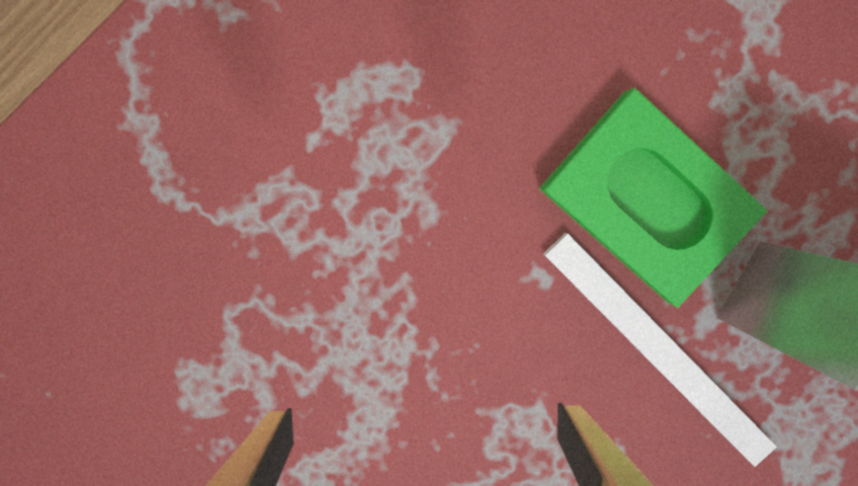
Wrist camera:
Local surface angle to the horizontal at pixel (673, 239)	0 degrees
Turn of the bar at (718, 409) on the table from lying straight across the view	45 degrees
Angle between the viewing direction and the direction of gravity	8 degrees
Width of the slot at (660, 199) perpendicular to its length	2 centimetres
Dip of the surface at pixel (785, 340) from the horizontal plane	90 degrees
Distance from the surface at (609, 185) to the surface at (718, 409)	9 centimetres
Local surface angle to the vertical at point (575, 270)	90 degrees
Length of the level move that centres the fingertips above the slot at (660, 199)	9 centimetres
